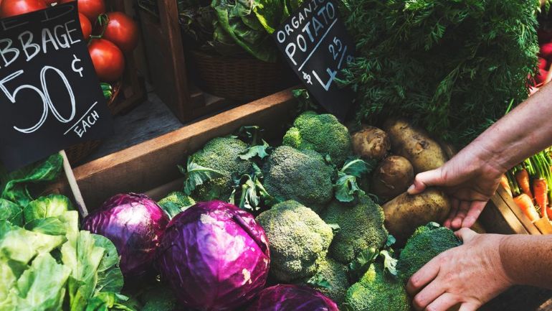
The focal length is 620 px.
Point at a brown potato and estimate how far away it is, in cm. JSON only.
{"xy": [415, 212], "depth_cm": 105.0}
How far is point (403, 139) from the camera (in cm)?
110.4
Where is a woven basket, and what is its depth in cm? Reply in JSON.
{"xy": [238, 76], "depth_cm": 119.7}
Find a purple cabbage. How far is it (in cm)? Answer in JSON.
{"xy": [130, 230], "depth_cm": 88.4}
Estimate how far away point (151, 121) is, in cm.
121.2
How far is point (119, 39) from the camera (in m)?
1.165
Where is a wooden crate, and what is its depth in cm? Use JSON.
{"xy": [194, 136], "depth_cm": 104.8}
